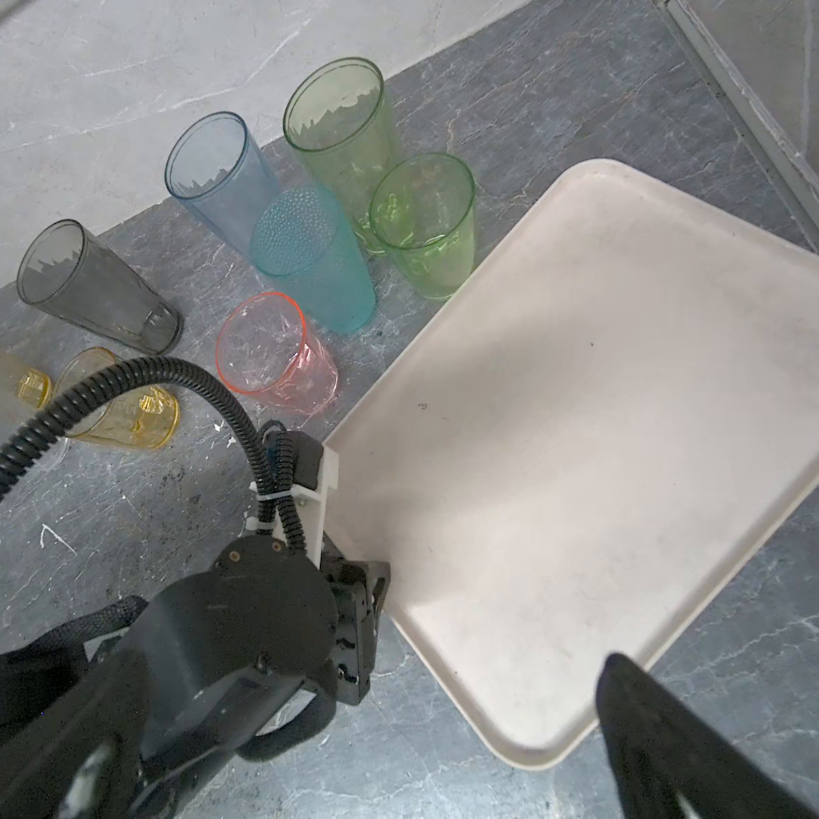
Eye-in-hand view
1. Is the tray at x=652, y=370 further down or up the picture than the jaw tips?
up
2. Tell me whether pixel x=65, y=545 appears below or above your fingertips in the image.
above
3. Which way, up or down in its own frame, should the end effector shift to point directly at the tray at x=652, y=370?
down
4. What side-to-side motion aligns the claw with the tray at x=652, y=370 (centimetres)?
right: 21.4
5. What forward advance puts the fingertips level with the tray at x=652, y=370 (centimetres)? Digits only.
25.6
